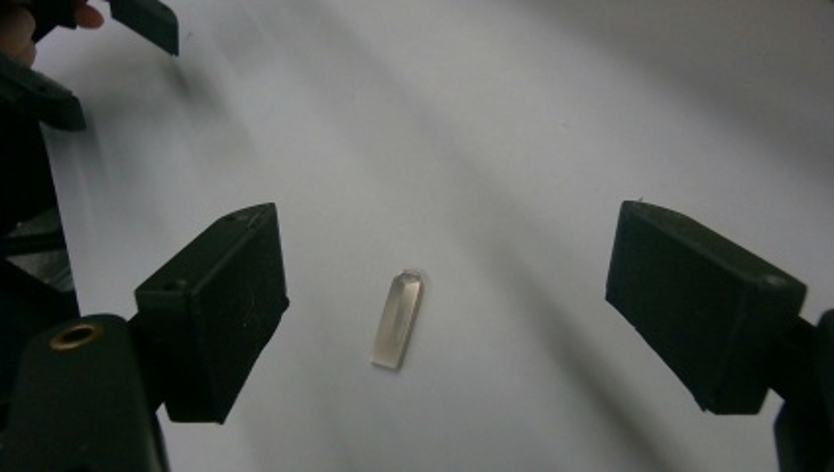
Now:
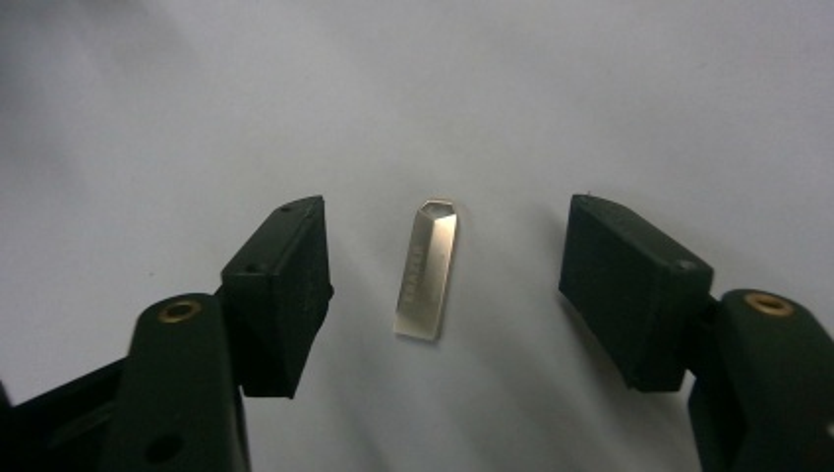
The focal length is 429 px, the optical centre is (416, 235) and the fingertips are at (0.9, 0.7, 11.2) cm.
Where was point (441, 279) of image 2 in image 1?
[405, 323]
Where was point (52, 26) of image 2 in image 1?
[163, 126]
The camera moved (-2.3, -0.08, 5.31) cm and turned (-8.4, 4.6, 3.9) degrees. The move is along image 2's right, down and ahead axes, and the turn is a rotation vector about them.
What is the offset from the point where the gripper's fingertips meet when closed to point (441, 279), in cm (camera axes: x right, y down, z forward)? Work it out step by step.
Match in image 1: (405, 323)
Lens distortion: small
Without the rotation = (405, 323) rotated by (8.4, -4.6, -3.9) degrees = (375, 261)
Shift in x = 375 - 441 = -66 px
Pixels from centre = 375 - 416 = -41 px
Depth = (focal length · move right - pixels from centre · move ahead) / shift = (429 · (-2.3) - (-41) · 5.31) / (-66) = (-986.7 - (-217.71)) / (-66) = -768.99 / (-66) = 11.7 cm
Right of the camera = (x - centre x) · depth / focal length = (441 - 416) · 11.7 / 429 = 0.7 cm
Down from the camera = (y - centre y) · depth / focal length = (279 - 235) · 11.7 / 429 = 1.2 cm
Offset = (right, down, depth) - fingertips = (0.7, 1.2, 11.7) - (0.9, 0.7, 11.2) = (-0.2, 0.5, 0.5) cm
Between the fingers? yes
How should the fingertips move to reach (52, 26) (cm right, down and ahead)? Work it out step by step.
Match in image 1: (163, 126)
Lens distortion: small
Without the rotation = (163, 126) rotated by (8.4, -4.6, -3.9) degrees = (90, 69)
Shift in y = 69 - 26 = 43 px
Pixels from centre = 69 - 235 = -166 px
Depth = (focal length · move down - pixels from centre · move ahead) / shift = (429 · (-0.08) - (-166) · 5.31) / 43 = (-34.32 - (-881.46)) / 43 = 847.14 / 43 = 19.7 cm
Right of the camera ≈ -16.9 cm
Down from the camera ≈ -9.7 cm
Offset = (right, down, depth) - fingertips = (-16.9, -9.7, 19.7) - (0.9, 0.7, 11.2) = (-17.8, -10.4, 8.5) cm
Between the fingers? no
